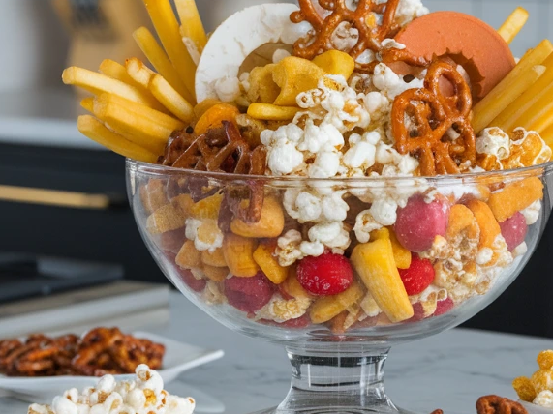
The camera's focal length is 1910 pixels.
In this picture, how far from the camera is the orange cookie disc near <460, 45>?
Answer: ~108.0 cm
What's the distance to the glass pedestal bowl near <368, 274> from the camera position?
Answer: ~97.3 cm
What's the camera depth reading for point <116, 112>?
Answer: ~103.1 cm
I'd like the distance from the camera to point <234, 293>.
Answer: ~100.6 cm
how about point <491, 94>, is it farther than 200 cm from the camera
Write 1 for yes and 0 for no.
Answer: 0
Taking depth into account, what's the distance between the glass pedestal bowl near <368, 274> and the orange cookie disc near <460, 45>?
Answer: ~17.3 cm
